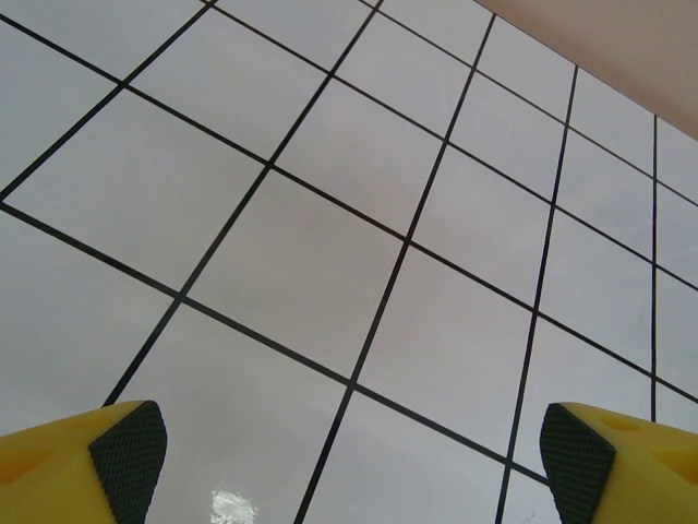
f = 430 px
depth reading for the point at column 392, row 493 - 21.3 cm.
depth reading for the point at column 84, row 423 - 7.9 cm.
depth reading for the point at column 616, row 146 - 39.9 cm.
